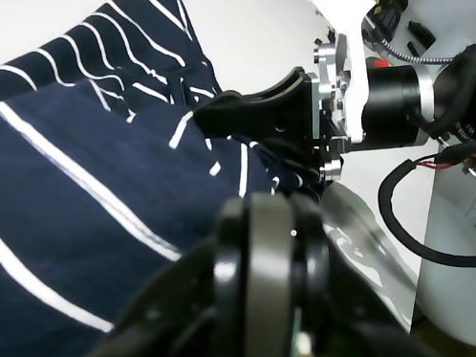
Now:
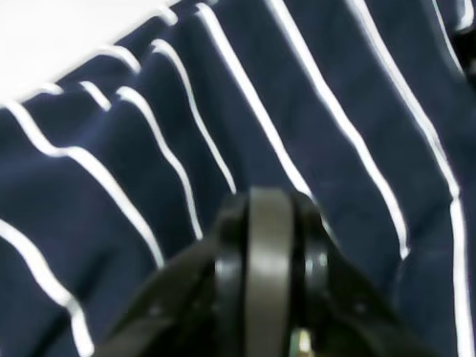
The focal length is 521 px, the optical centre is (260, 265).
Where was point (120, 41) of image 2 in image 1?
out of view
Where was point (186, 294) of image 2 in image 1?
on the gripper
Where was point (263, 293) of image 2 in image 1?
moved
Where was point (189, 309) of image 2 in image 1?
on the gripper
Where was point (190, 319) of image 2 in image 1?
on the gripper
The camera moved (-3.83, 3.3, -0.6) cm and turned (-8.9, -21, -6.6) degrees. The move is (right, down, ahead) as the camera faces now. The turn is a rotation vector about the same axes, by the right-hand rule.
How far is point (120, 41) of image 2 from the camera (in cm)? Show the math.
Same point in image 1: out of view, so can't triangulate
Estimated depth ≈ 21.3 cm
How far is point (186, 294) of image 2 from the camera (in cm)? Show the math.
Same point in image 1: it moves with the camera, so can't triangulate
Estimated depth ≈ 9.2 cm
